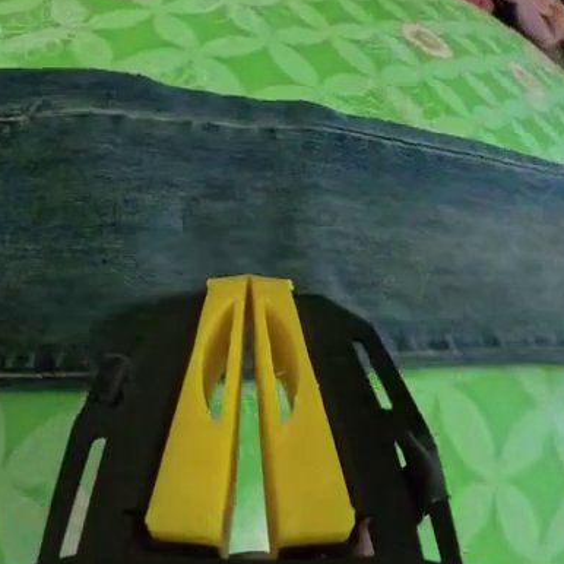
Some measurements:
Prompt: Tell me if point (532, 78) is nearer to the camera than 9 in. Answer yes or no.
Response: No.

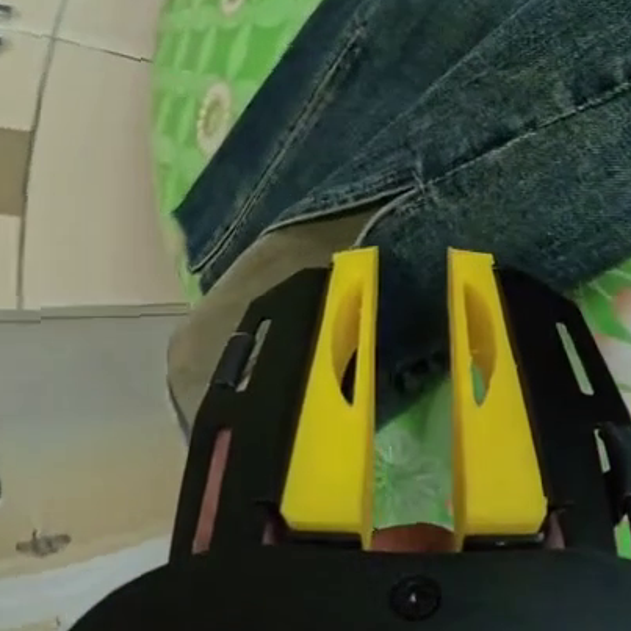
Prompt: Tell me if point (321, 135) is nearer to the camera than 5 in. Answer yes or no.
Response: No.

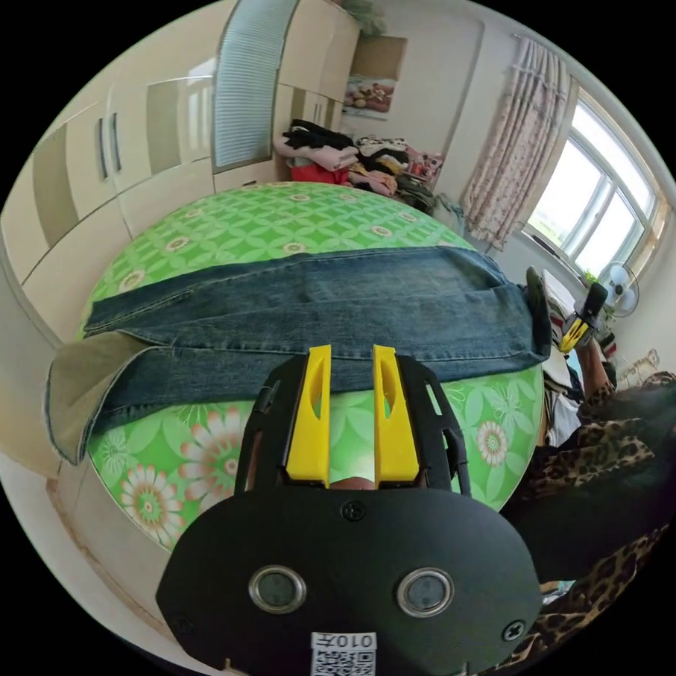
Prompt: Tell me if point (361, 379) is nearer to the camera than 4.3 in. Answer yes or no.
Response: No.

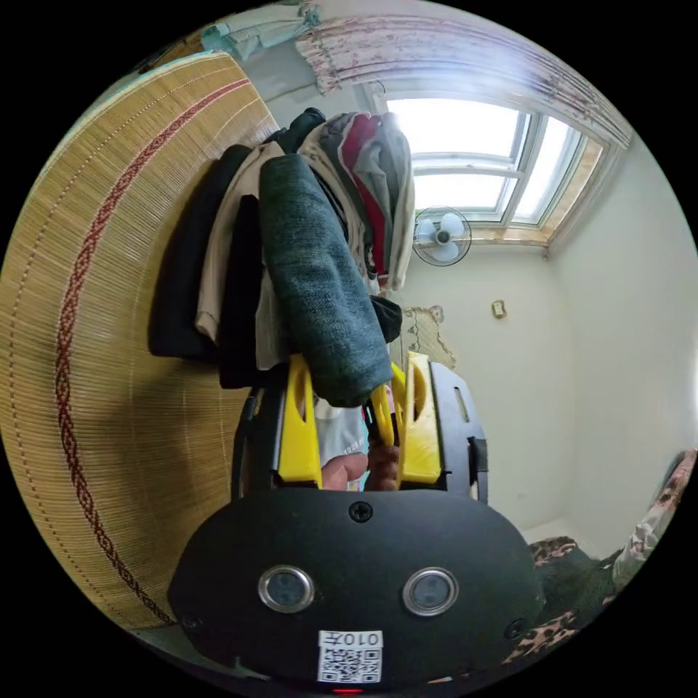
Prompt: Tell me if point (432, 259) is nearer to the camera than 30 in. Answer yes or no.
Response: No.

